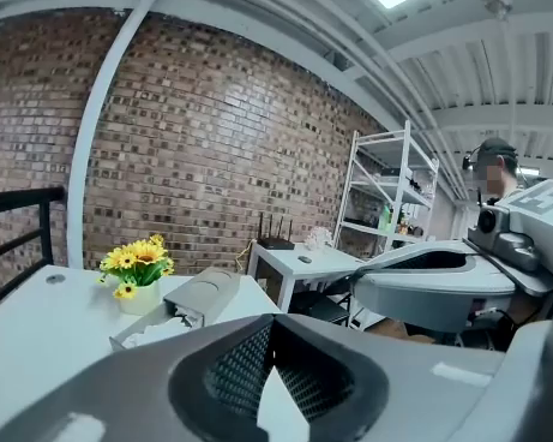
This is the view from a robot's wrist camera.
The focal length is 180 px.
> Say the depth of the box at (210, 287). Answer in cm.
around 46.7 centimetres
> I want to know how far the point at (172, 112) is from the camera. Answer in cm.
around 100.9 centimetres
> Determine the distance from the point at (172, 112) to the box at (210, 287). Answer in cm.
around 117.7 centimetres
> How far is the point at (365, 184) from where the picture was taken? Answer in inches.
around 67.5 inches
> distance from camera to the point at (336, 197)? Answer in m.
around 1.834 metres
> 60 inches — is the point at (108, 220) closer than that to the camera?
yes
